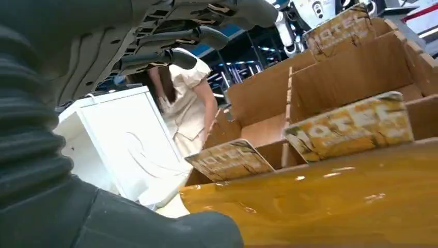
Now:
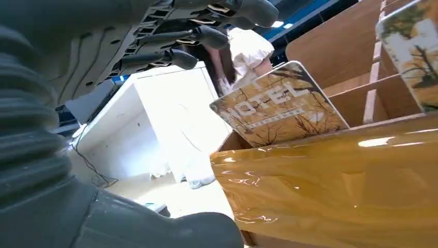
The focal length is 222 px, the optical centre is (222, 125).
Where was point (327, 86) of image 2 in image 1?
[259, 119]
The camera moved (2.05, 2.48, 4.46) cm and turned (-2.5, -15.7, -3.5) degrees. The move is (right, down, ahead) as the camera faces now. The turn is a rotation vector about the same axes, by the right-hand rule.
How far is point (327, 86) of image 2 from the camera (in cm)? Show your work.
Match in image 1: (259, 119)
Lens distortion: small
Without the rotation = (259, 119) rotated by (2.5, 15.7, 3.5) degrees = (327, 113)
Disparity in y = 113 − 86 = 27 px
Pixels from centre = 113 − 125 = -12 px
Depth = (focal length × move down − pixels from centre × move ahead) / disparity = (222 × 2.48 − (-12) × 4.46) / 27 = (550.56 − (-53.52)) / 27 = 604.08 / 27 = 22.4 cm
